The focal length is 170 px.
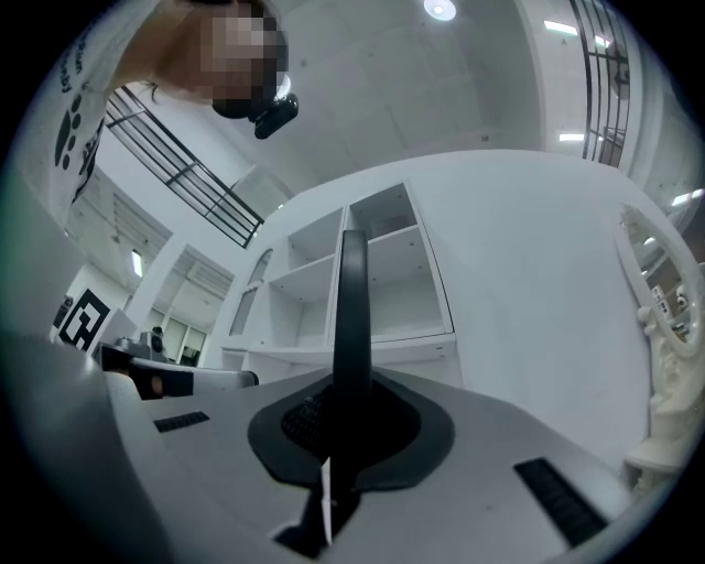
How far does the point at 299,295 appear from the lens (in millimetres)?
858

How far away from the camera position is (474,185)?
2.535 ft

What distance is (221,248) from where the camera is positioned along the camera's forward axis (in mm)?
2254

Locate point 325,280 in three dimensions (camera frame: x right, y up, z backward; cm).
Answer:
(-12.7, 0.2, -72.9)

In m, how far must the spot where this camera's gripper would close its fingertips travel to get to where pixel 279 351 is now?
0.496

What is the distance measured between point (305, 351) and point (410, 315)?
0.384 metres

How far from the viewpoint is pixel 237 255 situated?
2460 millimetres

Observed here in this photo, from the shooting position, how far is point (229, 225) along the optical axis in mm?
2671

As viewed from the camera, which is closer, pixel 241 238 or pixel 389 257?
pixel 389 257

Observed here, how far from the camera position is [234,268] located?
92.57 inches

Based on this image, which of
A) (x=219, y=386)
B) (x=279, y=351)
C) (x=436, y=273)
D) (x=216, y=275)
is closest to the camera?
(x=219, y=386)

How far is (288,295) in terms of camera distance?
2.813 ft

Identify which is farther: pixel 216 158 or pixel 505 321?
pixel 216 158

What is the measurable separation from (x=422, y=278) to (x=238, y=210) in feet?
12.082

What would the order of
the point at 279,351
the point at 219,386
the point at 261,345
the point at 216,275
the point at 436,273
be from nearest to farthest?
the point at 219,386 → the point at 436,273 → the point at 279,351 → the point at 261,345 → the point at 216,275

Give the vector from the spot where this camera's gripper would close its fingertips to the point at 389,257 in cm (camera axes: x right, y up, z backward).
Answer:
(13.1, 13.6, -47.4)

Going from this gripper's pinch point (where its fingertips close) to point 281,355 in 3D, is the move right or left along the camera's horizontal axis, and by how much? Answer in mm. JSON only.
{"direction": "left", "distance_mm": 258}

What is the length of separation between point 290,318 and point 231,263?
7.448ft

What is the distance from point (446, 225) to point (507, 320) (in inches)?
19.57

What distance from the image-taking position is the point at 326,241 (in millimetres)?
951

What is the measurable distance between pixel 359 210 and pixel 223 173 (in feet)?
12.624

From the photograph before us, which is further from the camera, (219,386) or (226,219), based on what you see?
(226,219)

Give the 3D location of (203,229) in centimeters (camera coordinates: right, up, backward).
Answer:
(-237.1, 80.3, -204.1)

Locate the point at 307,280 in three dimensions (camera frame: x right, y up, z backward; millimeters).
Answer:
(-208, 2, -736)

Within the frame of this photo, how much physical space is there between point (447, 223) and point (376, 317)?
1.851ft

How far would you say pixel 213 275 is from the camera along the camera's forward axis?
242.0 centimetres

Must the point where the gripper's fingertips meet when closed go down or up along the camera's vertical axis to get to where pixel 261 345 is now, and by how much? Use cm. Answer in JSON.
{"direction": "down", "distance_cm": 23.6}
